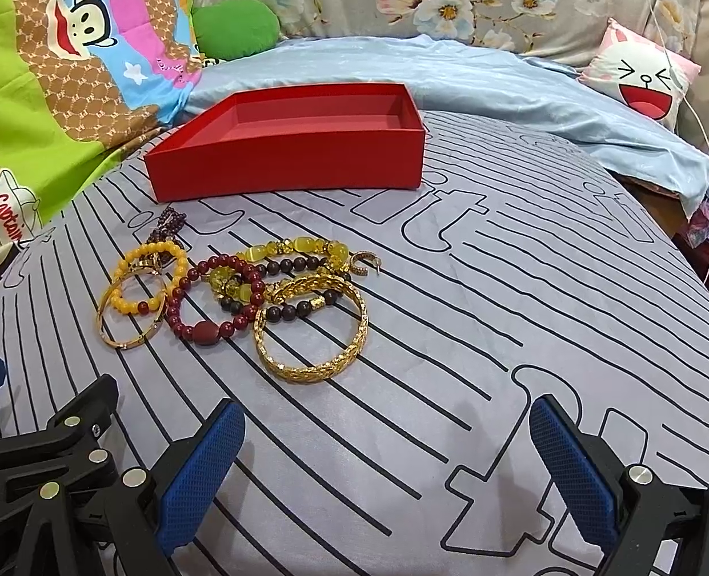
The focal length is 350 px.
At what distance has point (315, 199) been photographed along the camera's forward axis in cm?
27.0

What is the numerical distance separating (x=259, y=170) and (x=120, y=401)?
20.0 centimetres

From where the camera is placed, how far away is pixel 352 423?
0.14 metres

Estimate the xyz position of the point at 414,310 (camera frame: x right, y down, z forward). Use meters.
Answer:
(0.031, 0.012, 0.183)

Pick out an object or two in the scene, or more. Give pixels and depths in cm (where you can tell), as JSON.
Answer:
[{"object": "woven gold bangle", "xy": [310, 329]}, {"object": "cartoon blanket", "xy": [15, 92]}, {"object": "sheet", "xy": [500, 320], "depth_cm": 17.4}, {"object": "red tray", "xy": [289, 160], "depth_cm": 26.4}]

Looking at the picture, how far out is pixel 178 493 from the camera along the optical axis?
0.07 meters

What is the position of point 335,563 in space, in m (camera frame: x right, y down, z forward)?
(-0.009, 0.094, 0.095)

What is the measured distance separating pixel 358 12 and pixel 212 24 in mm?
523

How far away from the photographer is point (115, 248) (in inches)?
9.61

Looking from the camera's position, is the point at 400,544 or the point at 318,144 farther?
the point at 318,144

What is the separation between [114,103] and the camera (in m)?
0.46

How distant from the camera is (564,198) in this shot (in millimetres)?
273

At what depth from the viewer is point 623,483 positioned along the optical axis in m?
0.06

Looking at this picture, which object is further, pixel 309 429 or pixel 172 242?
pixel 172 242

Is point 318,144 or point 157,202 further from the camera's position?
point 157,202

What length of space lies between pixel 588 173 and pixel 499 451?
34.9 cm

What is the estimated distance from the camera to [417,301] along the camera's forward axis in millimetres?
188

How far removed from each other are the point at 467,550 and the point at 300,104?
504 millimetres
